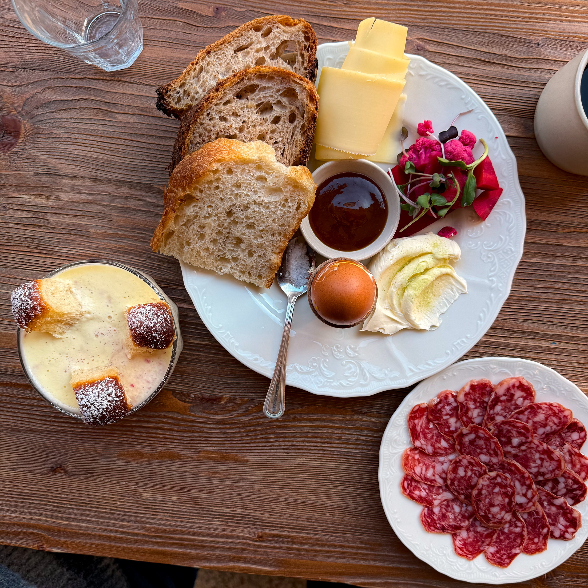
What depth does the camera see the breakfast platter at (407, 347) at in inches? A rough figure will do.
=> About 15 inches
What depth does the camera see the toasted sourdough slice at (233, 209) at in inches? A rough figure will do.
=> About 15 inches
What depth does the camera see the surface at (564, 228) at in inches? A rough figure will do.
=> About 16 inches
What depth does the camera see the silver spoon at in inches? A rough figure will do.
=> About 15 inches
